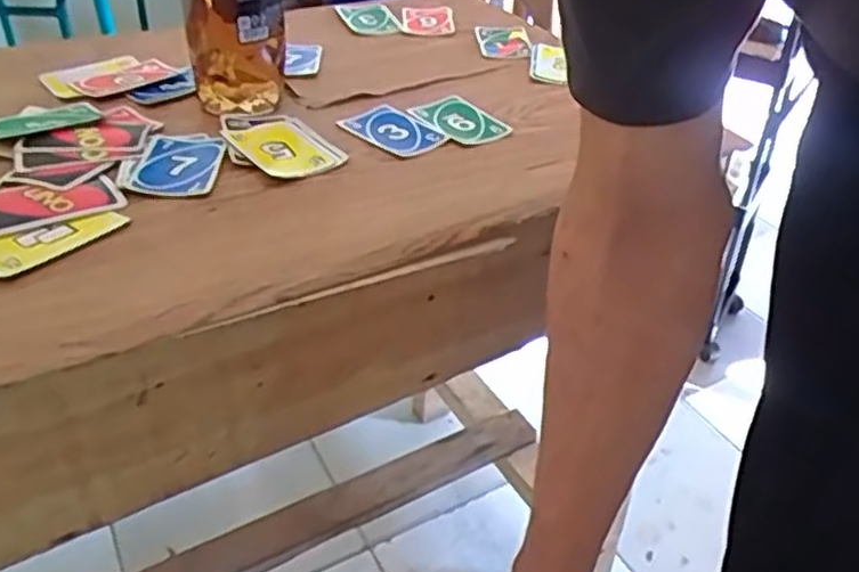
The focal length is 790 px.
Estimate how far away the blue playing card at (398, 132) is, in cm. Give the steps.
Edges: (337, 122), (447, 141)
Actual span: about 9.3 cm
Span in the image = sqrt((447 - 337)^2 + (141 - 122)^2) = 112 px
Depth = focal length * actual span / span in the image = 790 * 9.3 / 112 = 65.6 cm
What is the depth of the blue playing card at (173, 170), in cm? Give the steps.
Edges: (120, 178), (217, 177)
Actual span: about 7.1 cm
Span in the image = sqrt((217 - 120)^2 + (178 - 177)^2) = 97 px
Depth = focal length * actual span / span in the image = 790 * 7.1 / 97 = 57.8 cm
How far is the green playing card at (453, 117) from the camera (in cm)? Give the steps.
Edges: (407, 110), (512, 132)
Actual span: about 9.2 cm
Span in the image = sqrt((512 - 407)^2 + (132 - 110)^2) = 107 px
Depth = focal length * actual span / span in the image = 790 * 9.2 / 107 = 67.9 cm
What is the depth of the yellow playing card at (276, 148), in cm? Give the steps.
Edges: (220, 132), (347, 159)
Actual span: about 10.1 cm
Span in the image = sqrt((347 - 220)^2 + (159 - 132)^2) = 130 px
Depth = focal length * actual span / span in the image = 790 * 10.1 / 130 = 61.4 cm
